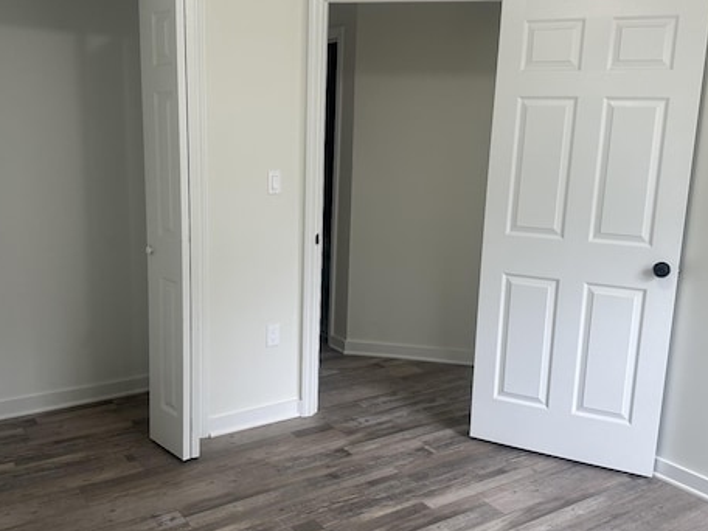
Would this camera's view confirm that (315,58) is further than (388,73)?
No

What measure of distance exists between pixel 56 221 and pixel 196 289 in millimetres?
1051

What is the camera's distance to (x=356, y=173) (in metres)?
4.51

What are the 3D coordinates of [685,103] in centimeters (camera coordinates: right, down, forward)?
(133, -65, 278)

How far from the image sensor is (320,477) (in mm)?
2962

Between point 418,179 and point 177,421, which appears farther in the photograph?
point 418,179

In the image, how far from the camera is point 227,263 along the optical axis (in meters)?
3.23

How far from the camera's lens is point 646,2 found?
2780mm

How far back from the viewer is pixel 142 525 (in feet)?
8.35

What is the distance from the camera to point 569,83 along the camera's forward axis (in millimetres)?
2937

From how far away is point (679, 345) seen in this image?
298cm

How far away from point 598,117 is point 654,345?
1.01m

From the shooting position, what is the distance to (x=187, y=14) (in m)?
2.73

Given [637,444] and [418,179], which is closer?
[637,444]

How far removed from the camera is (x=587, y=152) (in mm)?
2949

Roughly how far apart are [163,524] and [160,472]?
1.37 ft

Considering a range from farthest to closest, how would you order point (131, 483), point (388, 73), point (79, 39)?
point (388, 73), point (79, 39), point (131, 483)

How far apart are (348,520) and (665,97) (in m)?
2.12

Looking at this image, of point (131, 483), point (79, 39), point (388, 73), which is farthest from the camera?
point (388, 73)

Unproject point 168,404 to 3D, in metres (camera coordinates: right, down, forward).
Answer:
(-0.86, 0.64, 3.12)

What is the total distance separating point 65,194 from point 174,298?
1.00 metres

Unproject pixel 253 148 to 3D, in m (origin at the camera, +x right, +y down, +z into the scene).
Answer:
(-0.47, -0.55, 3.21)

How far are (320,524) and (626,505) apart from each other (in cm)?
127
